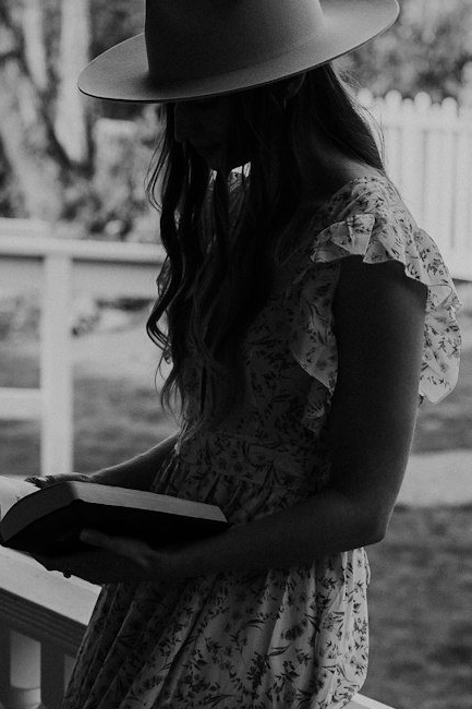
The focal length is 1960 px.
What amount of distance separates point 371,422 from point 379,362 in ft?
0.15

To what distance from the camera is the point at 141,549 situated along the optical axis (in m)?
1.59

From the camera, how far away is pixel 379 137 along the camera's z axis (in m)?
1.69

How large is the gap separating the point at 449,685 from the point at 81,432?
4069mm

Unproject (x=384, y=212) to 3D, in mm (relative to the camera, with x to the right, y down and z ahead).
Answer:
(117, -112, 1541)

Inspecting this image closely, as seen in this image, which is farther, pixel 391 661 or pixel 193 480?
pixel 391 661

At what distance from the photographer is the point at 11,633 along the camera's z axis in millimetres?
2185

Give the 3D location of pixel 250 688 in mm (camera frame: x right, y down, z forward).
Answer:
(12, 274, 1631)

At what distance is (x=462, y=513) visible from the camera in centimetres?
932

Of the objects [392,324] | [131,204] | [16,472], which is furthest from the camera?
[131,204]

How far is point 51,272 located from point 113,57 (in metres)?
4.33

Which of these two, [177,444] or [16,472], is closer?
[177,444]

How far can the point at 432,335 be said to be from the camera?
1608 mm

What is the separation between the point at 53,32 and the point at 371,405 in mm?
11301

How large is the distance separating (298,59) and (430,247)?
7.3 inches

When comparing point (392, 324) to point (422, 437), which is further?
point (422, 437)

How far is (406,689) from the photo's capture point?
7.37m

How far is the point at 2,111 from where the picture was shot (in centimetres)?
1244

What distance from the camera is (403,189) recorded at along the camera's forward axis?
11.9 metres

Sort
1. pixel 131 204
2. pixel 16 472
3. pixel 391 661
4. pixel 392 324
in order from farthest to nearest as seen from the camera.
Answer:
pixel 131 204
pixel 16 472
pixel 391 661
pixel 392 324

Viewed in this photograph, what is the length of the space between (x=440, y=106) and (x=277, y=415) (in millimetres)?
10860

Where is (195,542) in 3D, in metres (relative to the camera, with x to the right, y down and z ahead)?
(-0.03, 0.15, 1.59)

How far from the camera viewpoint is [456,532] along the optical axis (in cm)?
907
